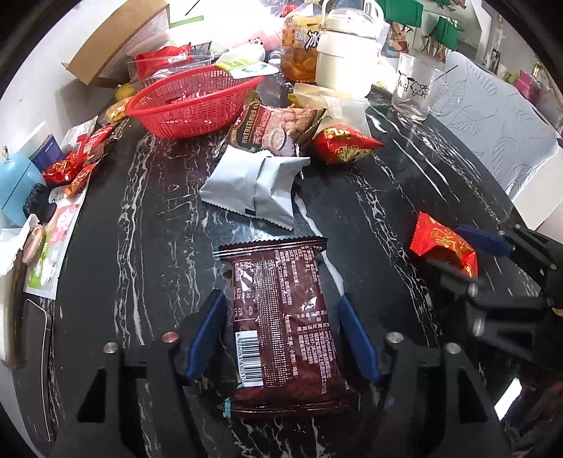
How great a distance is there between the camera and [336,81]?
26.4 cm

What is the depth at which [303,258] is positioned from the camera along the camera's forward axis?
0.11 meters

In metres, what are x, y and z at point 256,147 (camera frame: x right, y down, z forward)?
(-0.019, -0.074, 0.163)

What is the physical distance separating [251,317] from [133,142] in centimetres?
28.5

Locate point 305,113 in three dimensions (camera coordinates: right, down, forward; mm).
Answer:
(21, -105, 160)

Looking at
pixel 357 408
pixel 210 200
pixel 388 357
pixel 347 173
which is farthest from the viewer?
pixel 347 173

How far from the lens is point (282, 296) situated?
0.335 ft

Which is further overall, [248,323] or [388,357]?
[248,323]

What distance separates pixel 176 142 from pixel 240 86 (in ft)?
0.34

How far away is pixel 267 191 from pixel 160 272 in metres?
0.09

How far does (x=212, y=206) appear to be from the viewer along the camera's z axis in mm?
163

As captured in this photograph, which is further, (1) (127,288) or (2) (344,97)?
(2) (344,97)

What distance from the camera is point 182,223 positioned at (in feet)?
0.51

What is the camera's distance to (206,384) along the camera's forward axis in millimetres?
97

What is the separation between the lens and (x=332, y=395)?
0.251ft

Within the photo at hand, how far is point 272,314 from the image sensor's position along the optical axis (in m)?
0.10

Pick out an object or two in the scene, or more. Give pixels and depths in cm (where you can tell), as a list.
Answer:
- brown nut packet (278,127): 15.5 cm
- black marble table (147,218): 15.7 cm
- dark brown foil snack packet (281,324): 9.5 cm
- red plastic mesh basket (192,101)

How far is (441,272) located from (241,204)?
0.15 m
